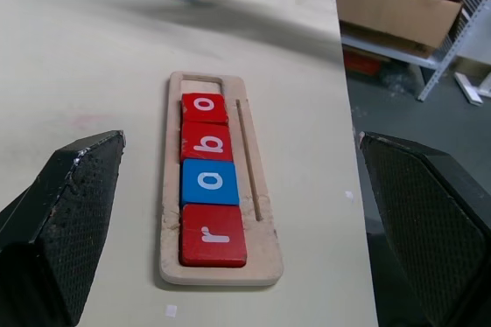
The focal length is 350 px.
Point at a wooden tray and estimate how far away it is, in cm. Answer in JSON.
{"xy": [262, 270], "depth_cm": 17.4}
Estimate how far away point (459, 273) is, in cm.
6.2
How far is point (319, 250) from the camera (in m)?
0.19
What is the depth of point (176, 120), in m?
0.25
